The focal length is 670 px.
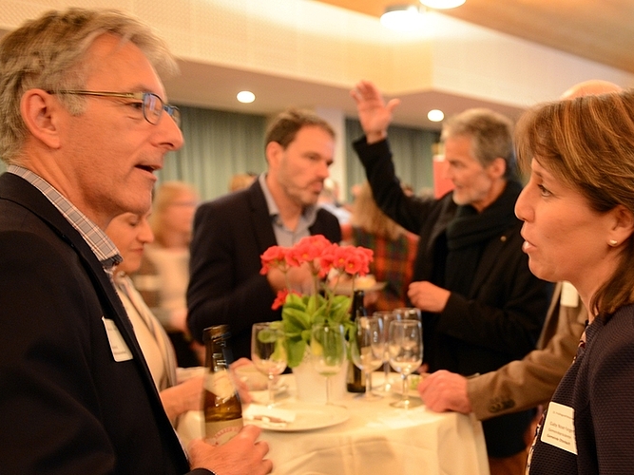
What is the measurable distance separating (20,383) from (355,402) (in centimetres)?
128

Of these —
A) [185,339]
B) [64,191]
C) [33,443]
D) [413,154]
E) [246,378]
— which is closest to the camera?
[33,443]

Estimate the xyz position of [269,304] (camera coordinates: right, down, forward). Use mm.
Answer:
(-172, 243, 2444)

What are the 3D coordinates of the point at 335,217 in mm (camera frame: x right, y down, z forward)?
(83, -93, 3064)

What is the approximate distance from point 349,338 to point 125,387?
3.56 ft

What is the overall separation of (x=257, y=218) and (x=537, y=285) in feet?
3.64

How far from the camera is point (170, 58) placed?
1.35 metres

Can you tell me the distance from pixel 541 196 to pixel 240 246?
1.66m

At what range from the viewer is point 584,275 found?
1.11 metres

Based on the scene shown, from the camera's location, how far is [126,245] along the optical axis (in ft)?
7.20

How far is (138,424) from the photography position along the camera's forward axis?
3.41 feet

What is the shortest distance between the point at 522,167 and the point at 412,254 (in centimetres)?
265

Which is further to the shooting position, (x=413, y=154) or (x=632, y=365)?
(x=413, y=154)

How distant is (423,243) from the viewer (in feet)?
9.45

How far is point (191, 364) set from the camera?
11.3ft

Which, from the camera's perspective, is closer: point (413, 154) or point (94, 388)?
point (94, 388)

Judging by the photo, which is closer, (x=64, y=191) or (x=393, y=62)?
(x=64, y=191)

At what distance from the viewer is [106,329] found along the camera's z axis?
40.5 inches

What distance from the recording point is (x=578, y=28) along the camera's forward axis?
8.39m

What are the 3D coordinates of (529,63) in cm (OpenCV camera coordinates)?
(277, -227, 863)

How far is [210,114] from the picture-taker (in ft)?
28.3

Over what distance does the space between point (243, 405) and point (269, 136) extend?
1372mm

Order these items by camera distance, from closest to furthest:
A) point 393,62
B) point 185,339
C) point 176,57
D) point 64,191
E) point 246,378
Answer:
point 64,191
point 246,378
point 185,339
point 176,57
point 393,62
